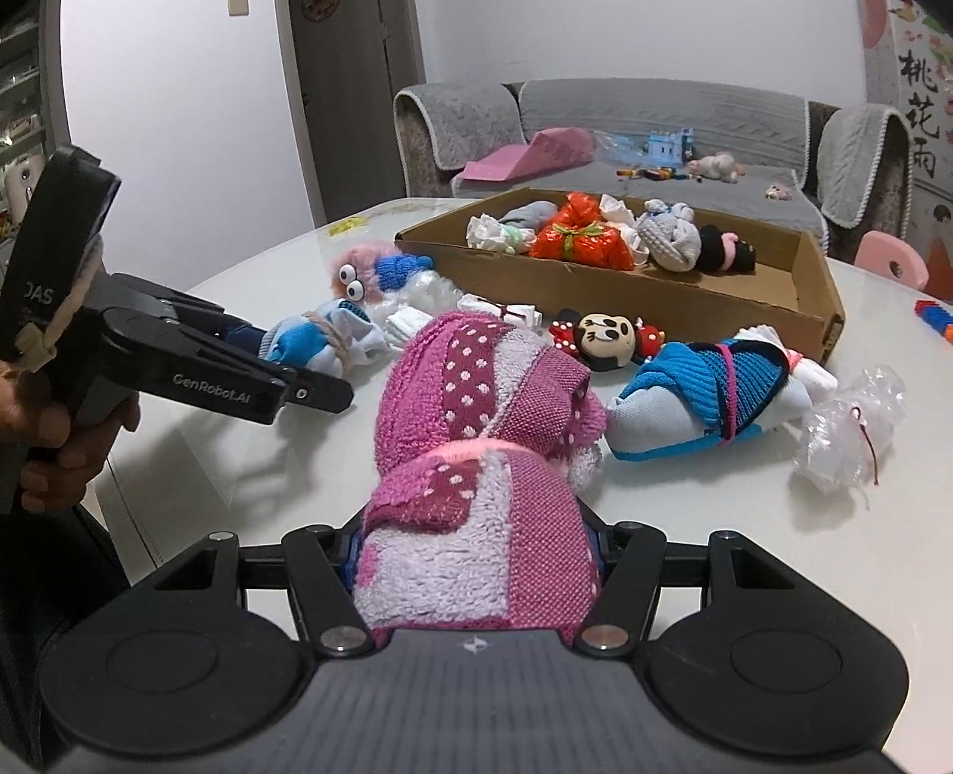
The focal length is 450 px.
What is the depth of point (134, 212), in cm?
99.5
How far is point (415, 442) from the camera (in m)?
0.121
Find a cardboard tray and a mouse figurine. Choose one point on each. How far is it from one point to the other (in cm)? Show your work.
Cardboard tray: at (789, 294), depth ≈ 30.1 cm
Mouse figurine: at (607, 342), depth ≈ 22.4 cm
Difference in the image plane ≈ 20.9 cm
Depth difference = 30.1 − 22.4 = 7.7 cm
Distance = √(difference in the image plane² + depth difference²) = √(20.9² + 7.7²) = 22.3 cm
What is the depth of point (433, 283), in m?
0.293
